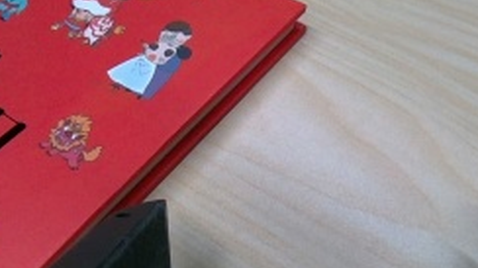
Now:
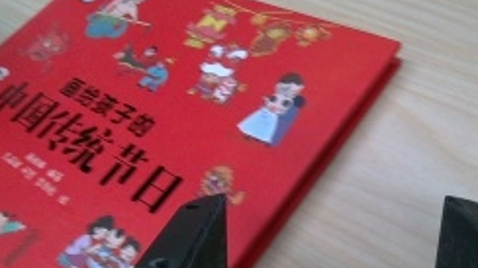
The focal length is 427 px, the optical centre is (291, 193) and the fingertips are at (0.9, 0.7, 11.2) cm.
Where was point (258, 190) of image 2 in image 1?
[120, 147]
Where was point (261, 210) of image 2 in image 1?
[121, 171]
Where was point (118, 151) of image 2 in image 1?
out of view
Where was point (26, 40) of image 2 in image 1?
out of view
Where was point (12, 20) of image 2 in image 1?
out of view
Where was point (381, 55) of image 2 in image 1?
[283, 16]
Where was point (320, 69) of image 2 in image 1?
[213, 21]
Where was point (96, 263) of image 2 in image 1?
out of view
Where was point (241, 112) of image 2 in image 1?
[114, 57]
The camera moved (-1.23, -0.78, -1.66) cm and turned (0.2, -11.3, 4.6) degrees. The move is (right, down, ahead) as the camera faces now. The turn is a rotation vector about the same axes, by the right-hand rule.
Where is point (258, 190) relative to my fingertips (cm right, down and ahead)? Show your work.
Same point in image 1: (120, 147)
Lens distortion: small
Without the rotation = (120, 147) rotated by (-0.2, 11.3, -4.6) degrees = (209, 161)
Disparity in x = 209 − 258 = -49 px
Pixels from centre = 209 − 291 = -82 px
Depth = (focal length × move right − pixels from centre × move ahead) / disparity = (427 × (-1.23) − (-82) × (-1.66)) / (-49) = (-525.21 − 136.12) / (-49) = -661.33 / (-49) = 13.5 cm
Right of the camera = (x − centre x) × depth / focal length = (258 − 291) × 13.5 / 427 = -1.0 cm
Down from the camera = (y − centre y) × depth / focal length = (190 − 193) × 13.5 / 427 = -0.1 cm
Offset = (right, down, depth) − fingertips = (-1.0, -0.1, 13.5) − (0.9, 0.7, 11.2) = (-1.9, -0.8, 2.3) cm
Between the fingers? no
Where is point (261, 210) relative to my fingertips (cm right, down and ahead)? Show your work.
Same point in image 1: (121, 171)
Lens distortion: small
Without the rotation = (121, 171) rotated by (-0.2, 11.3, -4.6) degrees = (211, 183)
Disparity in x = 211 − 261 = -50 px
Pixels from centre = 211 − 291 = -80 px
Depth = (focal length × move right − pixels from centre × move ahead) / disparity = (427 × (-1.23) − (-80) × (-1.66)) / (-50) = (-525.21 − 132.8) / (-50) = -658.01 / (-50) = 13.2 cm
Right of the camera = (x − centre x) × depth / focal length = (261 − 291) × 13.2 / 427 = -0.9 cm
Down from the camera = (y − centre y) × depth / focal length = (210 − 193) × 13.2 / 427 = 0.5 cm
Offset = (right, down, depth) − fingertips = (-0.9, 0.5, 13.2) − (0.9, 0.7, 11.2) = (-1.8, -0.2, 2.0) cm
Between the fingers? no
